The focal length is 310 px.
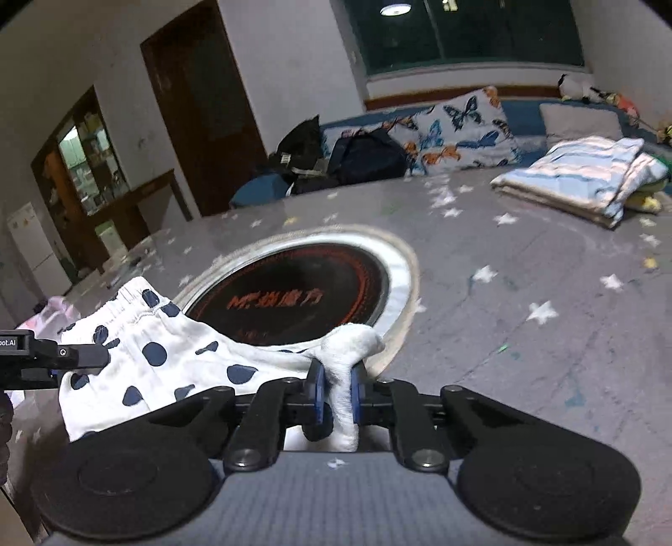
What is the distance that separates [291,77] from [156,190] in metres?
1.480

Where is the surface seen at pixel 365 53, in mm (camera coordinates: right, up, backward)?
(239, 2012, -2079)

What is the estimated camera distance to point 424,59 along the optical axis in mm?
2001

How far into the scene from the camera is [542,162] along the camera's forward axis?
0.367 meters

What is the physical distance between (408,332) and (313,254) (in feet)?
0.608

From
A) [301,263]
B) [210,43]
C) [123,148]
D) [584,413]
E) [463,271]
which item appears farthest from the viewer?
[123,148]

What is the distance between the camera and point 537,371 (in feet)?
0.515

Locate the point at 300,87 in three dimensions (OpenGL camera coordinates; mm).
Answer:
(-252, 1402, -1805)

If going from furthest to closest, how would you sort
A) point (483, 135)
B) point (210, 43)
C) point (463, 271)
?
point (210, 43) > point (483, 135) > point (463, 271)

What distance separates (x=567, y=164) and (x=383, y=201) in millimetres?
282

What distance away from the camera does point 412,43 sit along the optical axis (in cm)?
193.7

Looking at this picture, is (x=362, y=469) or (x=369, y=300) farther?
(x=369, y=300)

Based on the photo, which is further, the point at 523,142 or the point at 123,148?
the point at 123,148

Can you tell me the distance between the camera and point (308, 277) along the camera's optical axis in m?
0.329

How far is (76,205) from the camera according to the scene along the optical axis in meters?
3.142

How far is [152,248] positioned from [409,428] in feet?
2.410

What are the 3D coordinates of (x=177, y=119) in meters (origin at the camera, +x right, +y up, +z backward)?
(-1.394, 1.497, -2.155)

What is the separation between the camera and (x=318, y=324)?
0.859 ft

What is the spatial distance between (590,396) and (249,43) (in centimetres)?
248.0

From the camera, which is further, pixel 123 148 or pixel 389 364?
pixel 123 148

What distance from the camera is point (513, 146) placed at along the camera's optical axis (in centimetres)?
145.3

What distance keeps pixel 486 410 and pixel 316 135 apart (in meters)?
2.013

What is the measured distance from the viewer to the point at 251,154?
229.9cm
